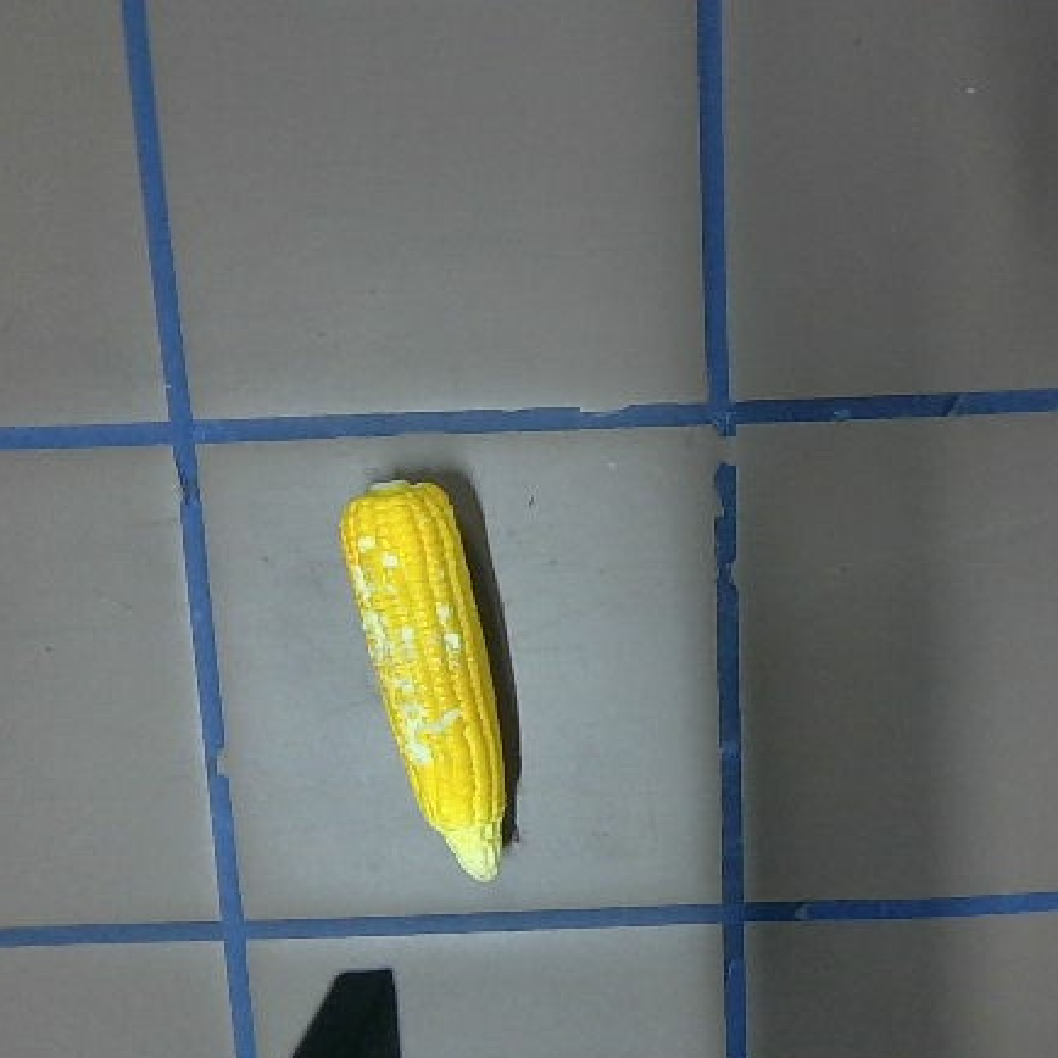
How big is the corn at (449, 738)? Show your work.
True size ~ 18.3 cm
Endpoints: (386, 483), (485, 880)
Size in the image = sqrt((485 - 386)**2 + (880 - 483)**2) = 409 px
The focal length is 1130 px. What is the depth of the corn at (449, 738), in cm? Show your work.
Depth = focal length * true size / size in the image = 1130 * 18.3 / 409 = 50.6 cm
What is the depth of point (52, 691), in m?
0.518
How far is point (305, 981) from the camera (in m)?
0.546
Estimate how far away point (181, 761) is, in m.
0.526
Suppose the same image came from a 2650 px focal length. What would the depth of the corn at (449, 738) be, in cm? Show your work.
Depth = focal length * true size / size in the image = 2650 * 18.3 / 409 = 118.6 cm
